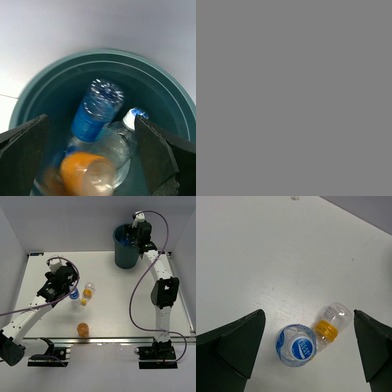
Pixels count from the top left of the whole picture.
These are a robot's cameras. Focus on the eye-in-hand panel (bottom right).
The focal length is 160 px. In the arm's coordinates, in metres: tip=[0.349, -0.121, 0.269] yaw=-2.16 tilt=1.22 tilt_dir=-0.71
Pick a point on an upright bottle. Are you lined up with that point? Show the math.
Upright bottle: pixel (296, 345)
Where the gripper would land, going straight down: (290, 325)
Gap right in the picture ≈ 0.000 m
Gap up in the picture ≈ -0.027 m
Picture right, in the arm's axes = (cos(yaw), sin(yaw)) = (cos(-2.16), sin(-2.16)) = (-0.556, -0.831)
Picture up, in the arm's axes = (-sin(yaw), cos(yaw)) = (0.831, -0.556)
Move = gap right · picture right + gap up · picture up = 0.000 · (-0.556, -0.831) + (-0.027) · (0.831, -0.556) = (-0.022, 0.015) m
New position = tip + move = (0.349, -0.121) + (-0.022, 0.015) = (0.327, -0.106) m
Length of the move = √((-0.022)² + 0.015²) = 0.027 m
Lined up (within 0.02 m)? 0.027 ≥ 0.02, so no
